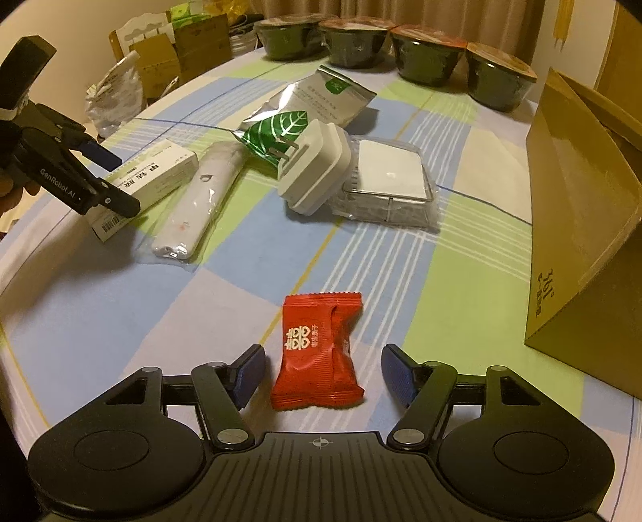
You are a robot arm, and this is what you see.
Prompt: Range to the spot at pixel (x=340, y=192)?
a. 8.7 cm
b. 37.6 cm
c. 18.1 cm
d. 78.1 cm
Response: c

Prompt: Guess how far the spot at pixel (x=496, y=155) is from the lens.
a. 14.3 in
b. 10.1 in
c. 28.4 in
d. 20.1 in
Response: b

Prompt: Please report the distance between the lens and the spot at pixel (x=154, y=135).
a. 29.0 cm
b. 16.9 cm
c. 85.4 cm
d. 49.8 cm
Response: a

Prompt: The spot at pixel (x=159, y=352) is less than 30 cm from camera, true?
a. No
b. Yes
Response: b

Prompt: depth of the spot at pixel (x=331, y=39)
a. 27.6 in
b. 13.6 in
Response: b

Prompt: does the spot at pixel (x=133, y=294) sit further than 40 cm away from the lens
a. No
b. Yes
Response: a

